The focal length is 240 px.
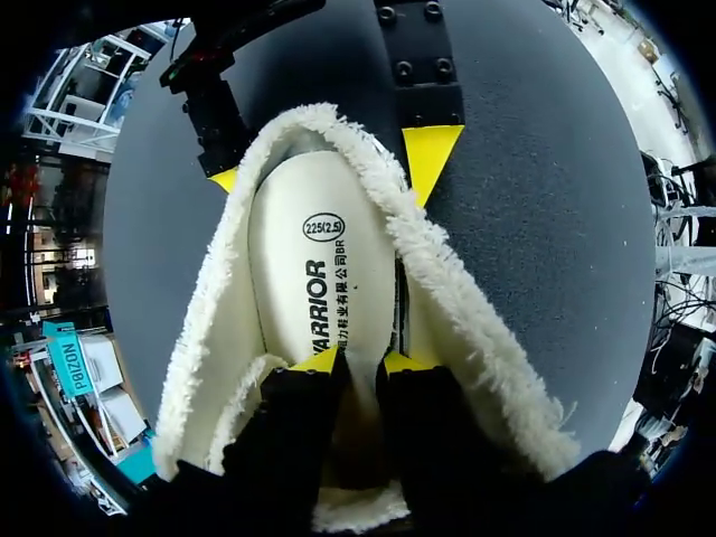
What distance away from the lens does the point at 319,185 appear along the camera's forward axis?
0.301 ft

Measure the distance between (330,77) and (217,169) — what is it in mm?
91

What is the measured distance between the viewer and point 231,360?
65 millimetres

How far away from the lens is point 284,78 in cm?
12.2

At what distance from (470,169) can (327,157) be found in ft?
0.224

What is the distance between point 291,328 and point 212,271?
4.5 cm

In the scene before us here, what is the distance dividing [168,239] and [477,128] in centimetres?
23.9

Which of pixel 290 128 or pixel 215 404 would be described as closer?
pixel 215 404

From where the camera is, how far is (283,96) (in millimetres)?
122

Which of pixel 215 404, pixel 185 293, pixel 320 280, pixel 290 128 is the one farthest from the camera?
pixel 185 293

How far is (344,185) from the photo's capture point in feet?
0.296

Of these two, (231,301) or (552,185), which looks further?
(552,185)

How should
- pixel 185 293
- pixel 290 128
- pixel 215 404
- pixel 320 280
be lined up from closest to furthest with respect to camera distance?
1. pixel 215 404
2. pixel 290 128
3. pixel 320 280
4. pixel 185 293

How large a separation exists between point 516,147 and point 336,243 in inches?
4.15

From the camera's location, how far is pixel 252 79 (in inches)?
5.07

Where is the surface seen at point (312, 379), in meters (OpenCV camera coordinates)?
(-0.016, 0.039, 0.070)

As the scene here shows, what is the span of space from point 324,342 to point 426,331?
0.142 ft

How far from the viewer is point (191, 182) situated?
14.4 cm

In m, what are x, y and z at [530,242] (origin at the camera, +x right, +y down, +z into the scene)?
(0.084, -0.010, 0.095)

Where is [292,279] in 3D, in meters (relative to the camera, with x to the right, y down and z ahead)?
(-0.028, 0.007, 0.096)

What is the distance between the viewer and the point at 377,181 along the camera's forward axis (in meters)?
0.066

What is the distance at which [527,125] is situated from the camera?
0.295 ft

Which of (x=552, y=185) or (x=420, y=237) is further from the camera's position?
(x=552, y=185)
